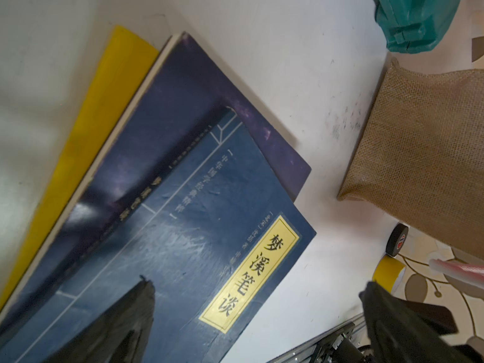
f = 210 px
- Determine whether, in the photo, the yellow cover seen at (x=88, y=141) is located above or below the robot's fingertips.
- above
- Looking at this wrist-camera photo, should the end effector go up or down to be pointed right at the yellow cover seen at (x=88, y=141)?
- up
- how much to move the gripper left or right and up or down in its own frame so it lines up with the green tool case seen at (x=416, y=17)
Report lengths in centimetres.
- right by 15.4 cm, up by 12.3 cm
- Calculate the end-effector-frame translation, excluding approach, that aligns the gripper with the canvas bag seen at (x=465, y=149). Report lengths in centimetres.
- right by 23.0 cm, up by 0.5 cm
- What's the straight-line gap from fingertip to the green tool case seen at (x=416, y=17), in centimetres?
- roughly 27.1 cm
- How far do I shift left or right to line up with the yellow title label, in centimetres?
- left by 0.6 cm
